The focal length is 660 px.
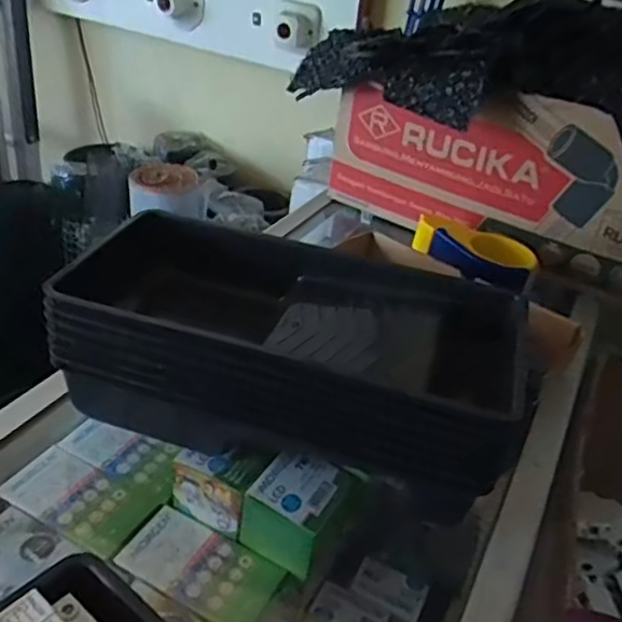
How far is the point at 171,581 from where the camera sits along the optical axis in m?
0.479

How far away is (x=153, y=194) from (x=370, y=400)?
736 millimetres

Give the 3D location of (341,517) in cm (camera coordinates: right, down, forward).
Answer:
(2.5, 17.2, 54.9)

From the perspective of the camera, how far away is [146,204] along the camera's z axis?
3.451ft

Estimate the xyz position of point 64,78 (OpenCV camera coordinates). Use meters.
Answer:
(-0.631, -0.595, 1.673)

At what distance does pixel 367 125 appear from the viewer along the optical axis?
2.773ft

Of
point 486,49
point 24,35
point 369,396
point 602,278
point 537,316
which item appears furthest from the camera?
point 24,35

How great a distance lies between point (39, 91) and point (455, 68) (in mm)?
1303

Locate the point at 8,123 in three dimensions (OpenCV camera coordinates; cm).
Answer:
(-74.3, -46.0, 160.9)

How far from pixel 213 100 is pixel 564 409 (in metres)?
1.170

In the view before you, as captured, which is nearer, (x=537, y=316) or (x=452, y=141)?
(x=537, y=316)

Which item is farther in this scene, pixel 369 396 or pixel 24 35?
pixel 24 35

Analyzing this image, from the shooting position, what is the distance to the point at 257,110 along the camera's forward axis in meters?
1.441

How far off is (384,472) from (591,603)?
0.310 m

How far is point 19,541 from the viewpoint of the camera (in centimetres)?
49.3

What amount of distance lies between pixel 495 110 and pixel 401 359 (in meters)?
0.396

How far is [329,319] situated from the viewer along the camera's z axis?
1.587 ft

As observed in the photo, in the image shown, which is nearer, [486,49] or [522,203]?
[486,49]

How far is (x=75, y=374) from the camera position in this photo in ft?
1.577

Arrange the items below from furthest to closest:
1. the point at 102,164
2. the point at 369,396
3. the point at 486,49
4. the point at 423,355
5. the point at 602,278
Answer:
the point at 102,164, the point at 602,278, the point at 486,49, the point at 423,355, the point at 369,396

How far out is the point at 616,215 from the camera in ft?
2.350

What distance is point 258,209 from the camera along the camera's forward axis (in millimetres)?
1279

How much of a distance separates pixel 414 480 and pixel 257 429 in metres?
0.112
